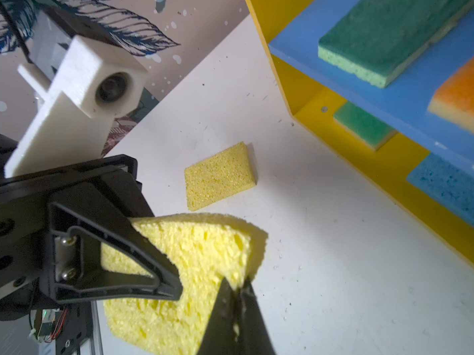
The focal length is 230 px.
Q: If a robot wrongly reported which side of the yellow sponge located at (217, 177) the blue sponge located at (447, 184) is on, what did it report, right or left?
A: left
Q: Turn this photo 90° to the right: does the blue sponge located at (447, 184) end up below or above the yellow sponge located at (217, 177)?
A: below
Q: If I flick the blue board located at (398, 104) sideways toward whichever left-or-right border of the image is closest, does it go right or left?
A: right
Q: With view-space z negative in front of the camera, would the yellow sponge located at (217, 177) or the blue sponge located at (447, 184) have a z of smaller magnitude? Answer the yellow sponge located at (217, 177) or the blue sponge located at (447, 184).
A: the blue sponge
